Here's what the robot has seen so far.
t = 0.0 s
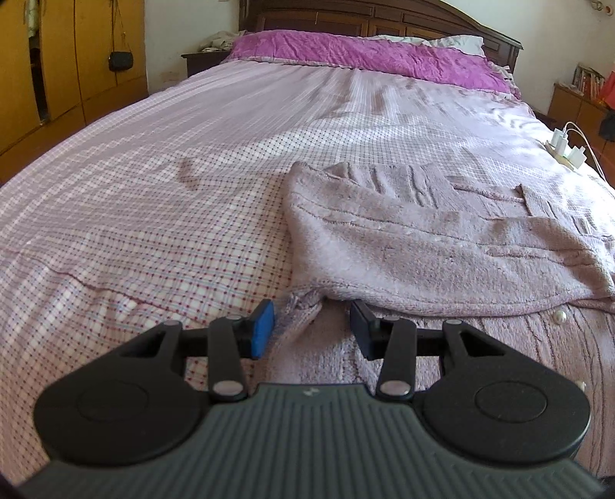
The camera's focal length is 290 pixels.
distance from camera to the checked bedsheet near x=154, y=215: 24.4 centimeters.
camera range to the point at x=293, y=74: 99.3 centimeters.
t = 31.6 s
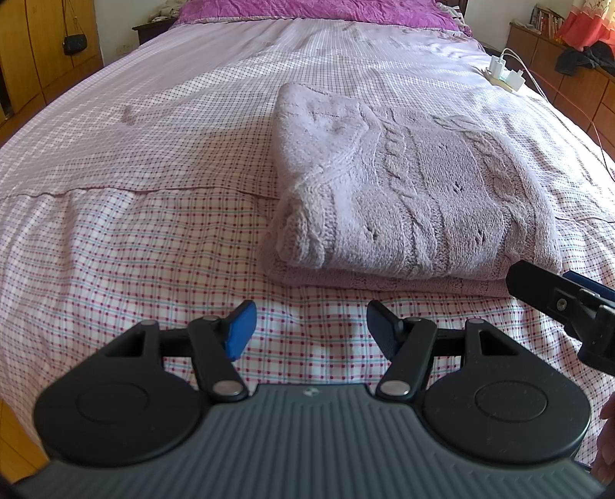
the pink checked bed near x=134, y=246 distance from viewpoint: 18.0 centimeters.
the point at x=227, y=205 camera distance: 21.2 centimeters.
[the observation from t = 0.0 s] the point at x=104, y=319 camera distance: 15.2 centimeters.
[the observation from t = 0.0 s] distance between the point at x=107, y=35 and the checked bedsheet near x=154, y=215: 228.0 centimeters.
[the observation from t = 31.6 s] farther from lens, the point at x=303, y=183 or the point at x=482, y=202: The point at x=482, y=202.
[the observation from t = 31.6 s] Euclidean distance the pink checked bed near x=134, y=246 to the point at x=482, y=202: 25.2 centimeters.
